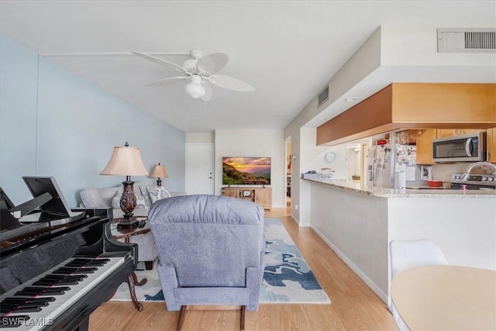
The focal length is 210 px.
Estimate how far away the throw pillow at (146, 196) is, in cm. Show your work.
Opposite edges: (142, 185), (148, 207)
Real size ≈ 38.6 cm
Apparent size = sqrt((148 - 142)^2 + (207 - 185)^2) = 23 px
Depth = focal length * real size / apparent size = 210 * 38.6 / 23 = 352.4 cm
